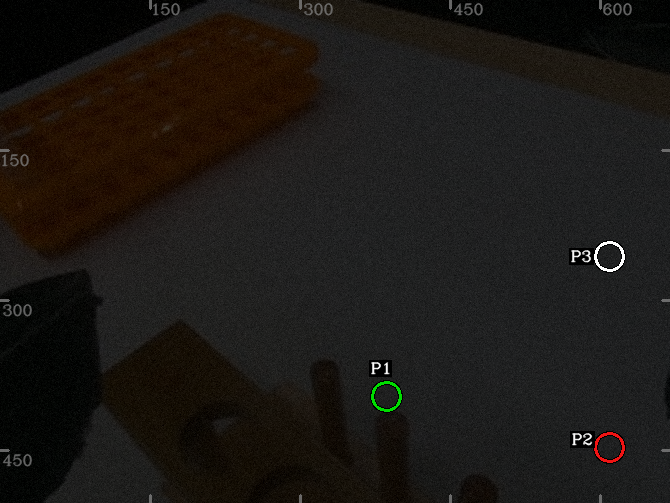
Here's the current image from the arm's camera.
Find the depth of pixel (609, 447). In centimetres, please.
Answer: Approximately 23.2 cm.
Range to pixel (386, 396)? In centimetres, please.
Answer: That's 26.1 cm.
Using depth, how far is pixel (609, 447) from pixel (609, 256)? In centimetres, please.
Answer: Approximately 11.1 cm.
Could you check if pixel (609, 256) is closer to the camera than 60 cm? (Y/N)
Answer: Y
